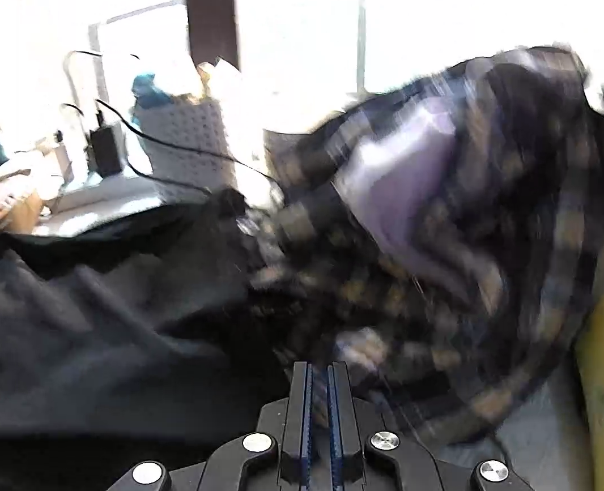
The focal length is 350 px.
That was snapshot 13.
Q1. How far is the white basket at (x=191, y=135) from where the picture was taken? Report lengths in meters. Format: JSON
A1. {"result_m": 0.300}

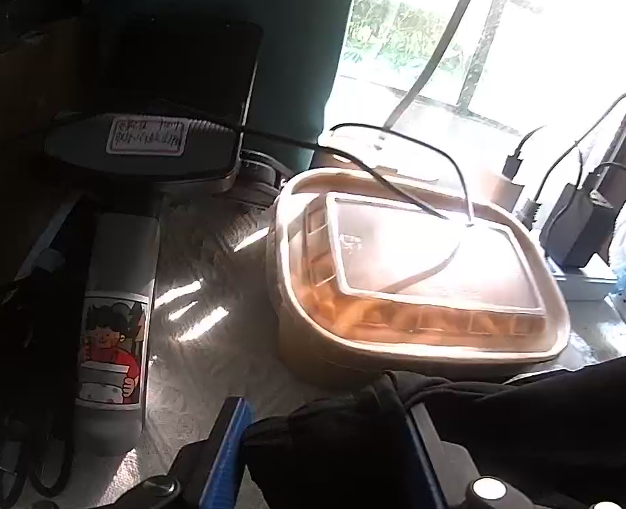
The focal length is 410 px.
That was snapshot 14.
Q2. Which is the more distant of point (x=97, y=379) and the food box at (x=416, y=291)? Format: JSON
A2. {"result": "food box at (x=416, y=291)"}

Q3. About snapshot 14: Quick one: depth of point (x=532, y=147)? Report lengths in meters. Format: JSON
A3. {"result_m": 0.275}

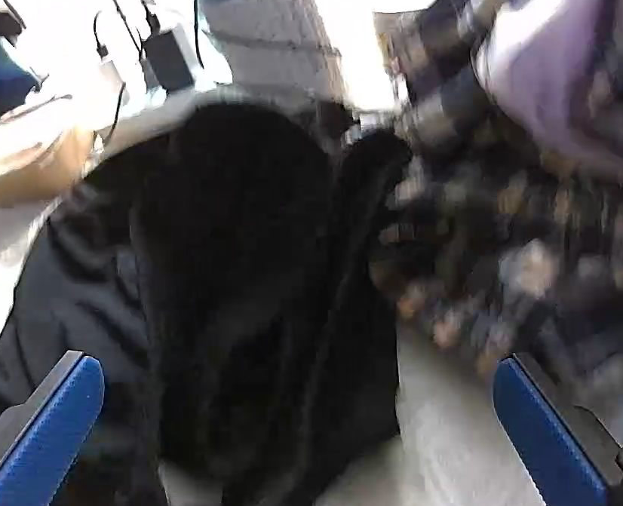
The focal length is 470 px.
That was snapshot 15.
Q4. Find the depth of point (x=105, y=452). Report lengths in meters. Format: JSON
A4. {"result_m": 0.170}

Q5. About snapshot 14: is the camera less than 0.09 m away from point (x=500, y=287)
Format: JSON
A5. {"result": false}

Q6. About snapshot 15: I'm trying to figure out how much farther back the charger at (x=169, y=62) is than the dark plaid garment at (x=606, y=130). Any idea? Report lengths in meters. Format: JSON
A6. {"result_m": 0.305}

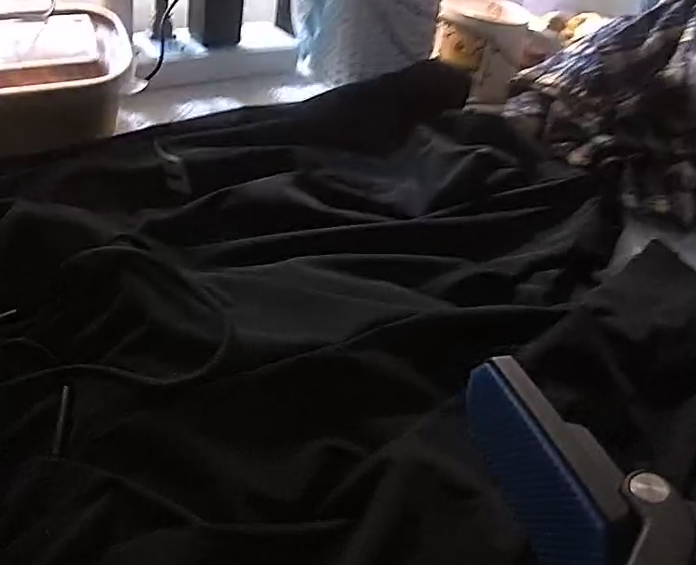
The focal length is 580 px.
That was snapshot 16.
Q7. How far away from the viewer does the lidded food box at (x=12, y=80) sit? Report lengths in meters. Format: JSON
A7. {"result_m": 0.289}

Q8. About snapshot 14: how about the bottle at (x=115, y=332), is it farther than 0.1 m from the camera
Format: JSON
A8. {"result": true}

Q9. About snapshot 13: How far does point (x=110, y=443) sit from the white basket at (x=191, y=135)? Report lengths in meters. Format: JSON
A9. {"result_m": 0.258}

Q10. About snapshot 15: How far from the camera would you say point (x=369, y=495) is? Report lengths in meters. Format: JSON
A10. {"result_m": 0.159}

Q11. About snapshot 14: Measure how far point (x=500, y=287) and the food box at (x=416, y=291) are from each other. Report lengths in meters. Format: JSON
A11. {"result_m": 0.055}

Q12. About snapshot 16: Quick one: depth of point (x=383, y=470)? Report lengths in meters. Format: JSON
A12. {"result_m": 0.197}

